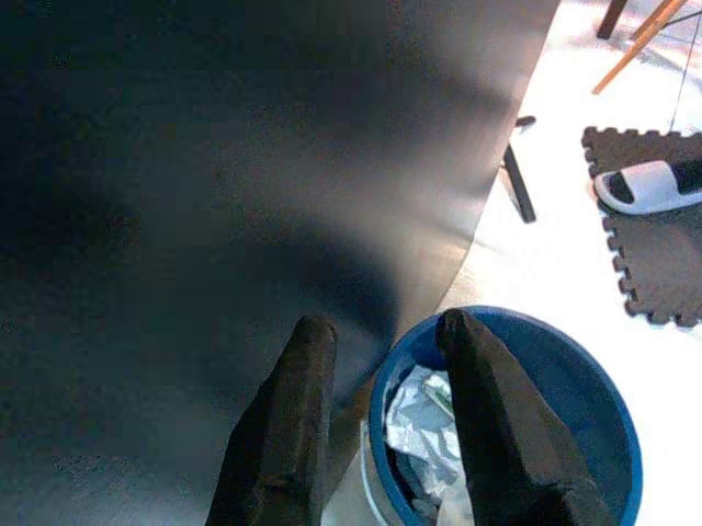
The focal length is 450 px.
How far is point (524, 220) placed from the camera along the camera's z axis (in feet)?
3.004

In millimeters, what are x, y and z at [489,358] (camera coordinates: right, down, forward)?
(25, 18, 82)

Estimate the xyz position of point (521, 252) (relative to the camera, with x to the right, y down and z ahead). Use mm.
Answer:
(329, -17, 873)

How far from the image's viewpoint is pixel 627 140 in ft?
3.442

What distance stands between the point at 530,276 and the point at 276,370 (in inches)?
32.94

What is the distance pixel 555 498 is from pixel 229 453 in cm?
4.9

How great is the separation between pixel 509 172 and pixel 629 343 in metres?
0.399

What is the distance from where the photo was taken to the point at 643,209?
35.84 inches

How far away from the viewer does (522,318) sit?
532mm

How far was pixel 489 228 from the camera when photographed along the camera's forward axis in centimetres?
90.3

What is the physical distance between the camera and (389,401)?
22.22 inches

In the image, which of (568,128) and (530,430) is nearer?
(530,430)

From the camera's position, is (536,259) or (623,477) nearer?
(623,477)

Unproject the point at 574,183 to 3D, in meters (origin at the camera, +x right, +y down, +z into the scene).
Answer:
(0.486, -0.171, 0.977)

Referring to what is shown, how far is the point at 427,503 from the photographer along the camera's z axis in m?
0.560

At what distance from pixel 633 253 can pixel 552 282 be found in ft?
0.614

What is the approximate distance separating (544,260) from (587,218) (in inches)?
6.14

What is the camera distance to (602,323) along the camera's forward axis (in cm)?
79.4

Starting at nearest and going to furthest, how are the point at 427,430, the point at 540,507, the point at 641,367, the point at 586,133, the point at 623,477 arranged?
the point at 540,507 → the point at 623,477 → the point at 427,430 → the point at 641,367 → the point at 586,133

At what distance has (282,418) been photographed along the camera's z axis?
71mm

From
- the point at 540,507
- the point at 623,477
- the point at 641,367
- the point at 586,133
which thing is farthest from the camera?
the point at 586,133

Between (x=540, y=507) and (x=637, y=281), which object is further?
(x=637, y=281)

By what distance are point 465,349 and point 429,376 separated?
50.1cm
